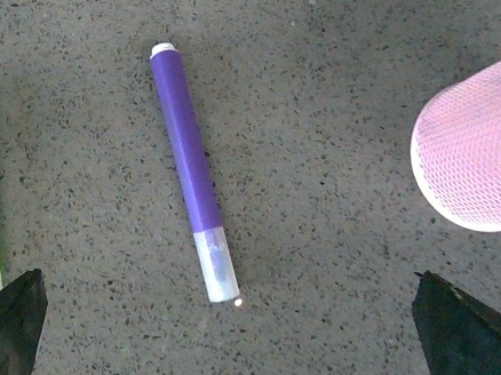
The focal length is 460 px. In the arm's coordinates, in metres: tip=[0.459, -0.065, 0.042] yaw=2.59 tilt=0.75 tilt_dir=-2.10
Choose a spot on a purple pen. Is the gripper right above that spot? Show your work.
Purple pen: pixel (189, 177)
Going straight down, the gripper lands at: (200, 294)
Gap right in the picture ≈ -0.007 m
Gap up in the picture ≈ 0.055 m
Picture right, in the arm's axes = (cos(yaw), sin(yaw)) = (cos(2.59), sin(2.59)) = (-0.852, 0.524)
Picture up, in the arm's axes = (-sin(yaw), cos(yaw)) = (-0.524, -0.852)
Move = gap right · picture right + gap up · picture up = -0.007 · (-0.852, 0.524) + 0.055 · (-0.524, -0.852) = (-0.023, -0.051) m
Goal = tip + move = (0.459, -0.065) + (-0.023, -0.051) = (0.436, -0.116) m
Length of the move = √((-0.023)² + (-0.051)²) = 0.056 m
Lined up (within 0.02 m)? 0.056 ≥ 0.02, so no
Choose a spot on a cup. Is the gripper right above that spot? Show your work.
Cup: pixel (494, 153)
Going straight down, the gripper lands at: (200, 294)
Gap right in the picture ≈ 0.114 m
Gap up in the picture ≈ 0.056 m
Picture right, in the arm's axes = (cos(yaw), sin(yaw)) = (cos(2.59), sin(2.59)) = (-0.852, 0.524)
Picture up, in the arm's axes = (-sin(yaw), cos(yaw)) = (-0.524, -0.852)
Move = gap right · picture right + gap up · picture up = 0.114 · (-0.852, 0.524) + 0.056 · (-0.524, -0.852) = (-0.126, 0.012) m
Goal = tip + move = (0.459, -0.065) + (-0.126, 0.012) = (0.333, -0.053) m
Length of the move = √((-0.126)² + 0.012²) = 0.127 m
Lined up (within 0.02 m)? 0.127 ≥ 0.02, so no
